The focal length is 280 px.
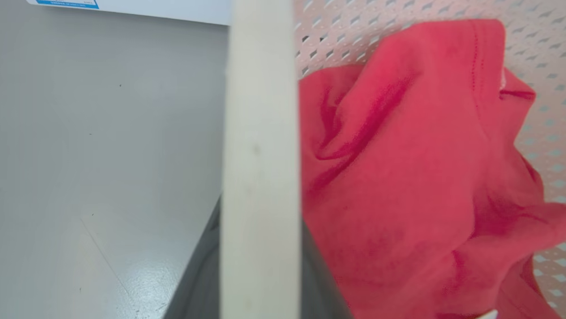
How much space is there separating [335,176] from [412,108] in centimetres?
4.9

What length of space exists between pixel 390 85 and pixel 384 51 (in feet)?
0.057

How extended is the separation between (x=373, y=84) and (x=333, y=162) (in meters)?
0.045

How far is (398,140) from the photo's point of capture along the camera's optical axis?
0.447 feet

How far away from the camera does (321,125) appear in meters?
0.156

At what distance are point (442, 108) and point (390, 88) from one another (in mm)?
27

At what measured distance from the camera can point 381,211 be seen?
134 mm

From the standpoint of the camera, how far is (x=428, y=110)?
13.7 centimetres

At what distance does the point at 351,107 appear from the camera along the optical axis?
0.143 meters

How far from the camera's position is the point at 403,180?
0.136 metres

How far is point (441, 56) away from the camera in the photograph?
0.477ft

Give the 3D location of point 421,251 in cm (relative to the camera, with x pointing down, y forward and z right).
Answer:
(4.2, 13.3, 6.4)

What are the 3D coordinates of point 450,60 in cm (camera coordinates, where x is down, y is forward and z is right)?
(-5.2, 14.7, 8.8)

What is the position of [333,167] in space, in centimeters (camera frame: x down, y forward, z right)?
(0.4, 14.6, 2.6)

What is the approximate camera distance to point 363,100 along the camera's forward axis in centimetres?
14.3

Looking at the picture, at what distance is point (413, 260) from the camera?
0.133 metres
